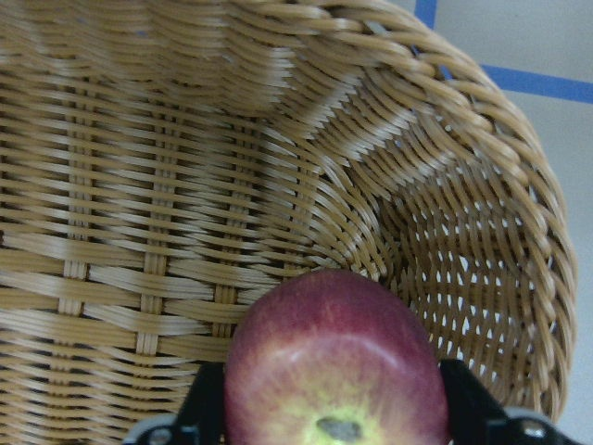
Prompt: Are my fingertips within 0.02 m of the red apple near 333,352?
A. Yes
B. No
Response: B

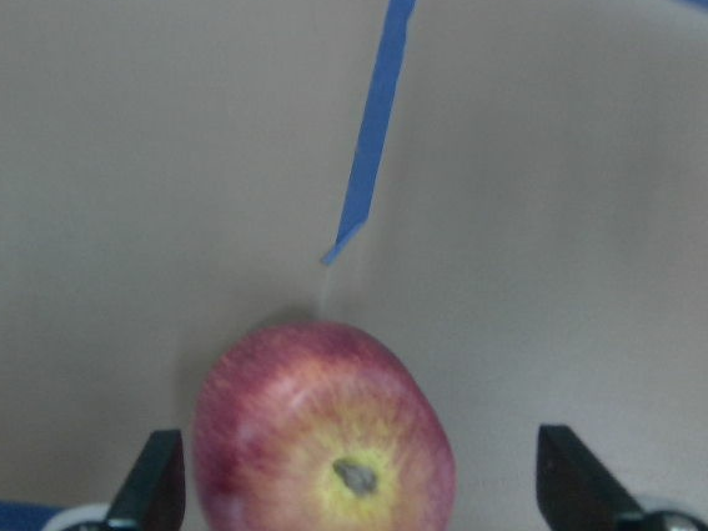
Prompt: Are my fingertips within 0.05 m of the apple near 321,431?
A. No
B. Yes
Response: B

